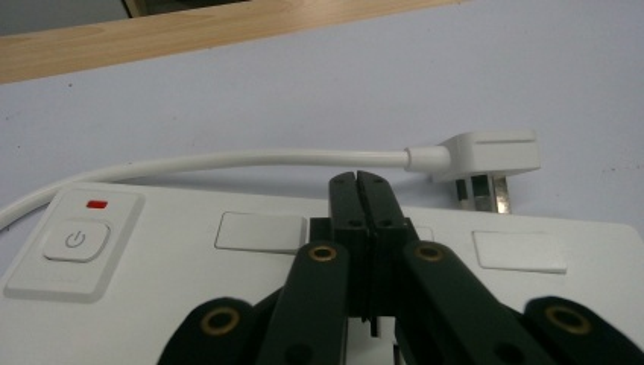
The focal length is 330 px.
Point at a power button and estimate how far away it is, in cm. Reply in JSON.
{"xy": [76, 239], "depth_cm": 10.4}
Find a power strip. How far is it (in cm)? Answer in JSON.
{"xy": [137, 251], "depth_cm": 10.6}
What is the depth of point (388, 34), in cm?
23.3
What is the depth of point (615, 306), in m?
0.10
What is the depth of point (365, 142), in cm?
17.2
